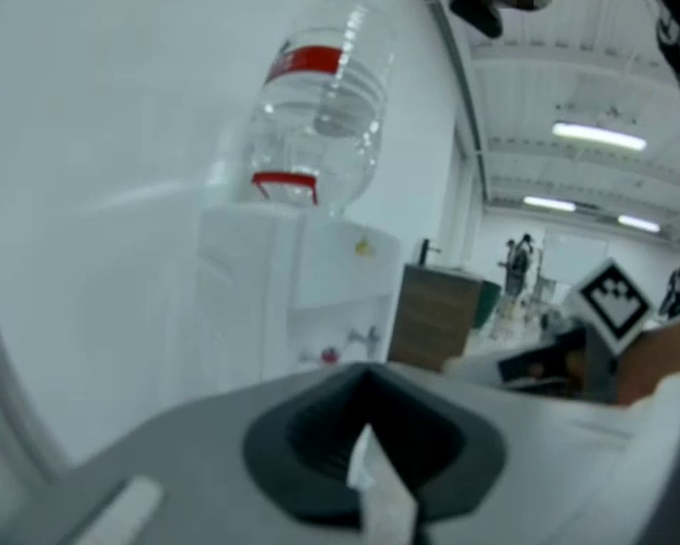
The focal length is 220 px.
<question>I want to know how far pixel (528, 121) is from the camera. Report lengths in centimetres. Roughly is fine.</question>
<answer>187 cm</answer>
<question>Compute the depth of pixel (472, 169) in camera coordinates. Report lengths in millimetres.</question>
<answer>2923 mm</answer>
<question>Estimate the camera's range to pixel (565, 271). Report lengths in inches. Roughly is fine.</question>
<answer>102 in</answer>
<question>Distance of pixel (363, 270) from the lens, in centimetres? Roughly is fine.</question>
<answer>31 cm</answer>
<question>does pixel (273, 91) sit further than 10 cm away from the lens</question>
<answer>yes</answer>
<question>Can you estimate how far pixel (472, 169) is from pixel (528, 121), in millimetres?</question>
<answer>1170 mm</answer>
